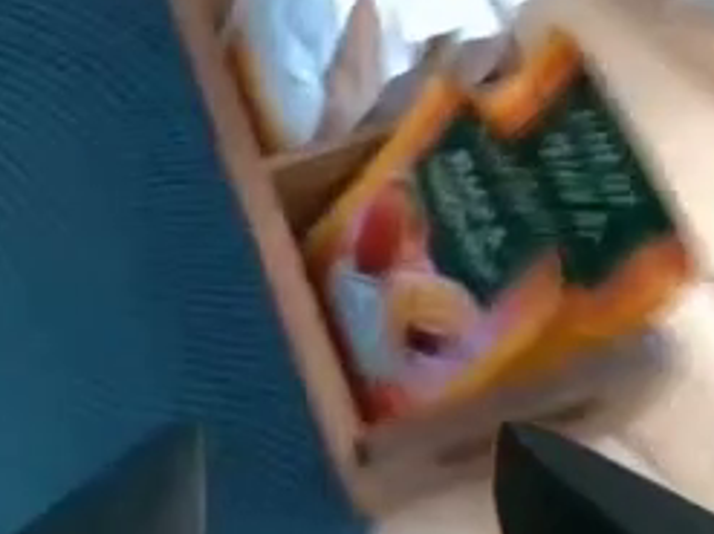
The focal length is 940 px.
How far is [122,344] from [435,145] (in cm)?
10.7

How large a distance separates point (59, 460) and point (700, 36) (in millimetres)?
226

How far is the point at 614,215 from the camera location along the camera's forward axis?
0.20 m

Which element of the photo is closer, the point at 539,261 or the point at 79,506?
the point at 79,506

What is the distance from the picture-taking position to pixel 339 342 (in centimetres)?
23.7

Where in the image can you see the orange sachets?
(495, 235)

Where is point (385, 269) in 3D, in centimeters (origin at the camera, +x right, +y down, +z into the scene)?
(0.6, 0.1, 22.6)

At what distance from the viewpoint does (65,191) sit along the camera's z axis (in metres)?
0.28

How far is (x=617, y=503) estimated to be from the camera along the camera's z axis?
8.2cm

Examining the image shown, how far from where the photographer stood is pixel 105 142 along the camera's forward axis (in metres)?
0.29

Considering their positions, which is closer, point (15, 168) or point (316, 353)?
point (316, 353)

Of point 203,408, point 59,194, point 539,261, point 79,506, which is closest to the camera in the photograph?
point 79,506

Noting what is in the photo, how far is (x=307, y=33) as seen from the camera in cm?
22.8

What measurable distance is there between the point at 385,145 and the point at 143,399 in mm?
98

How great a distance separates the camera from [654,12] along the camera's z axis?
29.6 centimetres

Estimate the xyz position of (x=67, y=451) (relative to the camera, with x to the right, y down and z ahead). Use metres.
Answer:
(-0.081, 0.052, 0.253)

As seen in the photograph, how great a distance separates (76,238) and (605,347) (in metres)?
0.16

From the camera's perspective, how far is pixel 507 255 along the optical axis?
0.21 meters
